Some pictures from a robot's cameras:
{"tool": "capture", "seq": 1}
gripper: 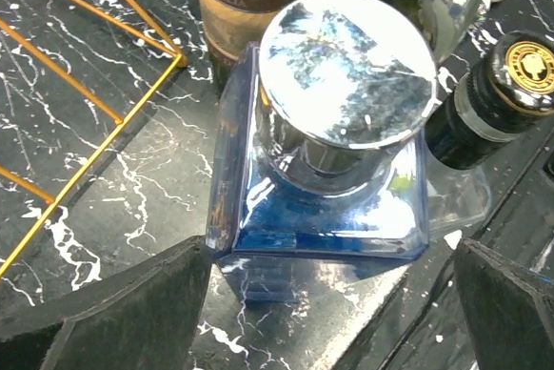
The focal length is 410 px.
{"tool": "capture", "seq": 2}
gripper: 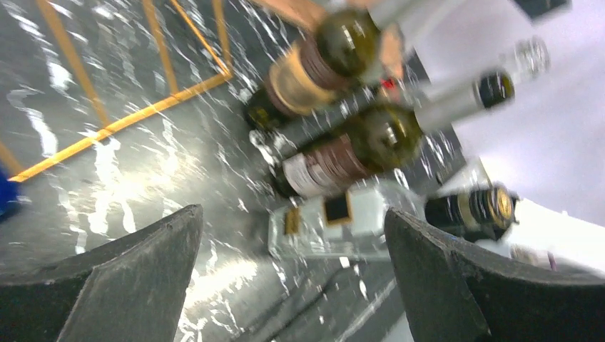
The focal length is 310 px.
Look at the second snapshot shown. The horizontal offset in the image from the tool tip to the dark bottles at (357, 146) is 0.06 m right.
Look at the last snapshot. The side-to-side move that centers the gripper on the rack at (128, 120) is 0.19 m left.
